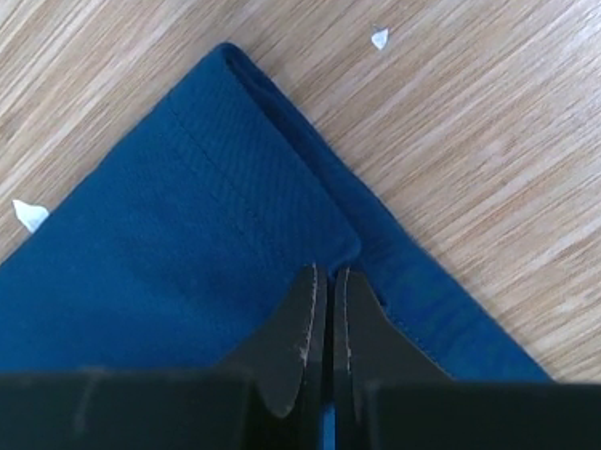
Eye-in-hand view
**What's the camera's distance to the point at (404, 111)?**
Maybe 154 mm.

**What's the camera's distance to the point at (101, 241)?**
Maybe 188 mm.

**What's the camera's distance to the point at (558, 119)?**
Maybe 145 mm.

